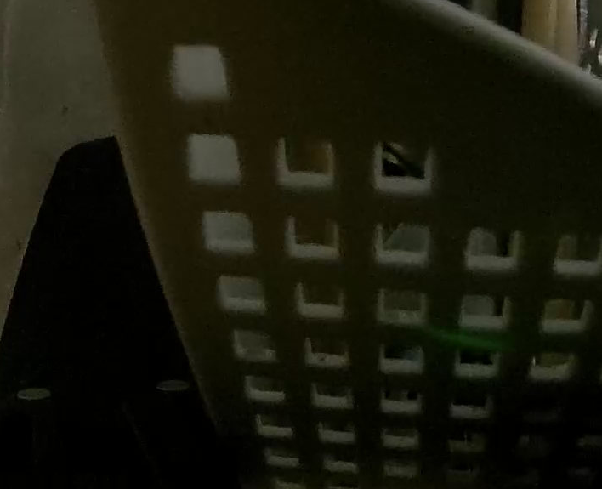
excess range of the point at 325,487 relative to the point at 489,344 (centimeters) ... 2.5
depth to the point at 99,95 (centimeters) ... 35.5
Euclidean distance the point at 20,334 to the point at 325,487 (centimeters) ... 19.2
the point at 262,99 distance from viewpoint (centimeters) ... 5.9
nearest pick (the point at 20,334, the point at 435,475) ... point at 435,475
